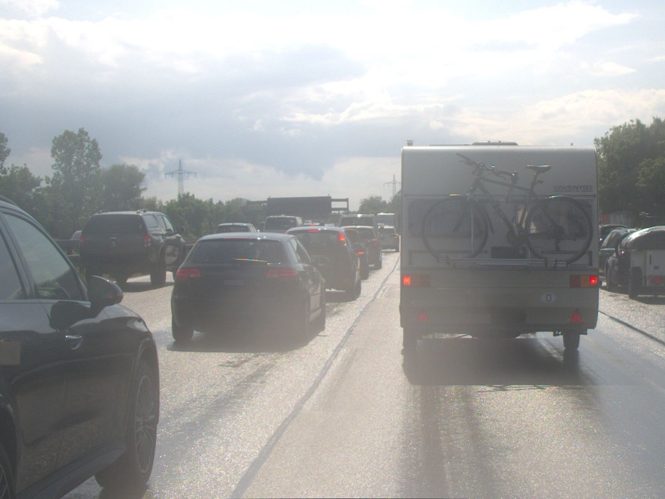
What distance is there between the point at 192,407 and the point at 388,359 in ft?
15.3

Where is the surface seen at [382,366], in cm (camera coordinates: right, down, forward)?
(54, 125, 1533)

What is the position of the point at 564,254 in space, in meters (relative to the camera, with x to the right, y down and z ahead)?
(2.44, 0.05, 14.95)

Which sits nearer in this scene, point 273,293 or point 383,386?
point 383,386

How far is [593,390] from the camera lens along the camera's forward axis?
15112 mm

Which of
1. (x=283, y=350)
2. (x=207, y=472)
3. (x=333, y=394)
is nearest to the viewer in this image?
(x=207, y=472)

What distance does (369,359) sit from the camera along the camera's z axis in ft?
52.9

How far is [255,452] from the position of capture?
963cm

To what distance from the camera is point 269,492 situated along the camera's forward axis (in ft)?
26.5

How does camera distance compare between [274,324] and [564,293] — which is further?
[274,324]

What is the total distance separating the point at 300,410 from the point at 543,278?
4235 millimetres

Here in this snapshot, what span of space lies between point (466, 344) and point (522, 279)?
0.91 metres

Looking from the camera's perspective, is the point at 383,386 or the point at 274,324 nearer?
the point at 383,386

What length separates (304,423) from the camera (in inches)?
424

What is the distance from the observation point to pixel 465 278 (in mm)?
15031

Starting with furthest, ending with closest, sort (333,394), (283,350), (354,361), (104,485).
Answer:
(283,350), (354,361), (333,394), (104,485)

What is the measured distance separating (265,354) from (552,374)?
346 cm

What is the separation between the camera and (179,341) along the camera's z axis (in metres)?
18.1

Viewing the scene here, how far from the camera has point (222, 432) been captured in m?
10.4

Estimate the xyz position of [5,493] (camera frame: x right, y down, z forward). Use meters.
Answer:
(-1.24, 0.92, 5.39)

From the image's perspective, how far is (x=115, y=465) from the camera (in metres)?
7.22

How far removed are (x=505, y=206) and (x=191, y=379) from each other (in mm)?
3730

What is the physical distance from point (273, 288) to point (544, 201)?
387 centimetres
